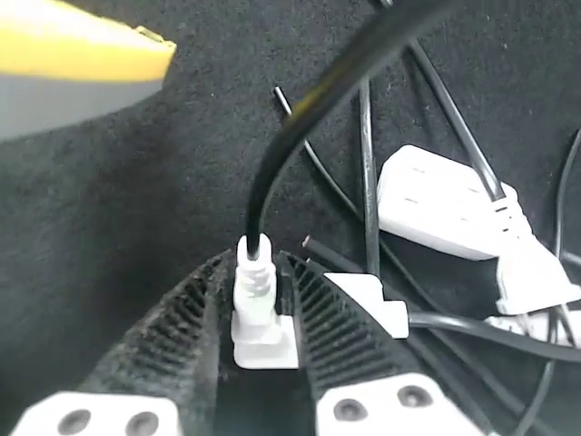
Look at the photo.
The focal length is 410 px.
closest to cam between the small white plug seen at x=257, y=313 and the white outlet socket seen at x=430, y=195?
small white plug
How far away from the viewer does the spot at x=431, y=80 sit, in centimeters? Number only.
17.5
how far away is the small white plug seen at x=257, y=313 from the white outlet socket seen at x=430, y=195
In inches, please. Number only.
2.9
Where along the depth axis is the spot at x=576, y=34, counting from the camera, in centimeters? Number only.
18.8
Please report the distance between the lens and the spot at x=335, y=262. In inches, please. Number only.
6.1
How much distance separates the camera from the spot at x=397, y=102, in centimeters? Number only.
17.3
